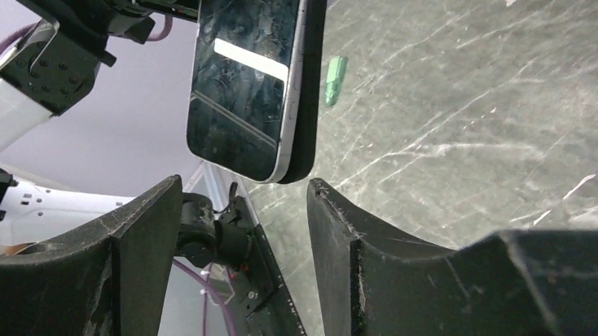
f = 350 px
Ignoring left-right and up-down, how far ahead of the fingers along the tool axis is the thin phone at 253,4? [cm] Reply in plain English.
In the pointing direction, the distance still to close between the jaws and the thin phone is 6 centimeters.
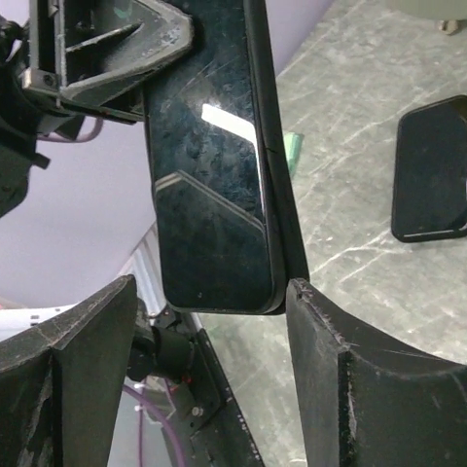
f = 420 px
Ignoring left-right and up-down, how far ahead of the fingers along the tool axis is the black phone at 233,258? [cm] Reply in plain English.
In the pointing direction, the distance still to close between the jaws and the black phone at 233,258 is 2 centimeters.
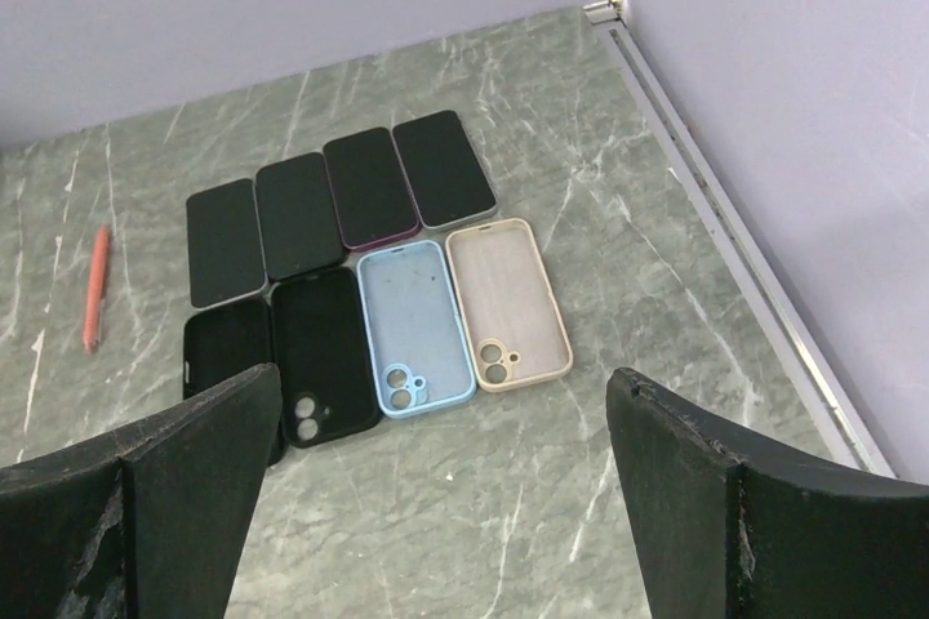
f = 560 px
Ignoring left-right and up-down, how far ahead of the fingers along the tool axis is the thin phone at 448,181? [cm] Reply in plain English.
In the pointing direction, the distance still to close between the jaws and the thin phone at 448,181 is 35 centimeters.
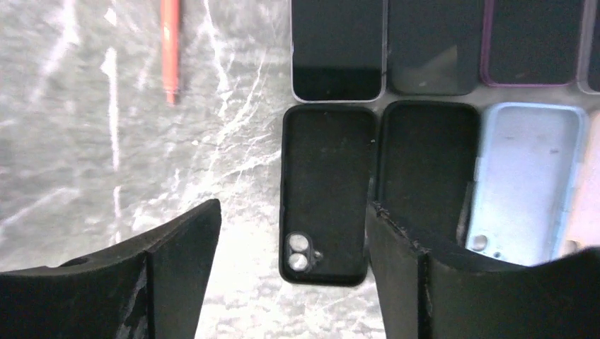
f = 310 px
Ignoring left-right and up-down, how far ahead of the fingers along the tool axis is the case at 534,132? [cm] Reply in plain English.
In the pointing direction, the distance still to close between the jaws and the case at 534,132 is 10 centimeters.
